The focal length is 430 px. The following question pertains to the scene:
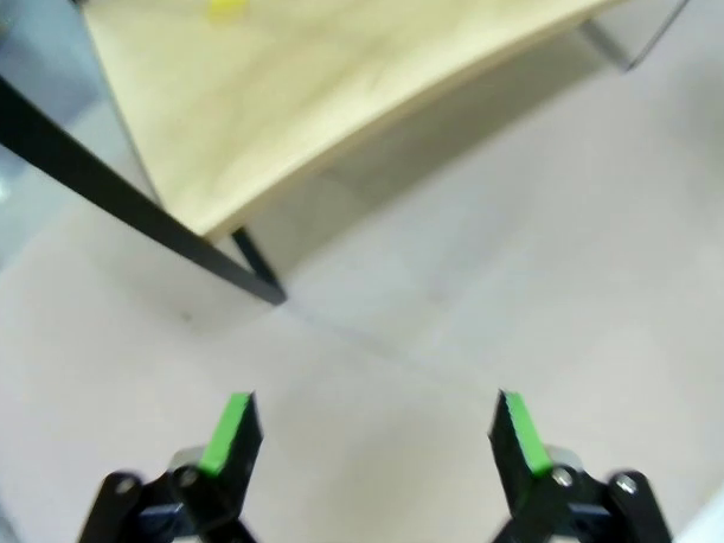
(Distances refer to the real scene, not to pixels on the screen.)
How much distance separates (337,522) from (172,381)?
0.548 feet

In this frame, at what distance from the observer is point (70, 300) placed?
12.83 inches

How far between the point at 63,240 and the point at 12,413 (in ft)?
0.60

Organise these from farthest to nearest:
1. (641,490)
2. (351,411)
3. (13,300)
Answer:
(13,300) > (351,411) > (641,490)

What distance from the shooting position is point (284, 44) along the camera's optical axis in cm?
17.3

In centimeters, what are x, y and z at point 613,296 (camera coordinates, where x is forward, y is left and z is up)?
(30.7, -20.3, -2.0)

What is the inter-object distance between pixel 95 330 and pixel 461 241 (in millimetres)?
314

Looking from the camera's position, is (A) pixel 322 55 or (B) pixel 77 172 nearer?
(B) pixel 77 172

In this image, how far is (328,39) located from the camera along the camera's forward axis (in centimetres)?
17.3

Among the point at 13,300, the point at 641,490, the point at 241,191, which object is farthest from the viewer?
the point at 13,300

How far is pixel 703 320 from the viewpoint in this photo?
0.30 meters

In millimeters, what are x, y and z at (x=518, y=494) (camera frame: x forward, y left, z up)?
(98, -41, -59)

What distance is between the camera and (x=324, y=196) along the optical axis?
332 millimetres

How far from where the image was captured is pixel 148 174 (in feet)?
0.55

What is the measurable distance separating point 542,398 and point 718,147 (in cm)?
33.2

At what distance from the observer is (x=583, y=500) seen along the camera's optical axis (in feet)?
0.27

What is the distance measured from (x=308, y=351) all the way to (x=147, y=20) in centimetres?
24.3

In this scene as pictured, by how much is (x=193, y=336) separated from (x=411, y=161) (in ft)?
0.72

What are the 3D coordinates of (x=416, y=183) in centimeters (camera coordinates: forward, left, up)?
(33.0, -4.2, 6.9)

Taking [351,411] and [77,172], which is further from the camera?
[351,411]

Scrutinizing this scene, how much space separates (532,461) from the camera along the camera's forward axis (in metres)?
0.10

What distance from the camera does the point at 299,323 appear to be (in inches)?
12.36

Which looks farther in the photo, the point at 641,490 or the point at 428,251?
the point at 428,251
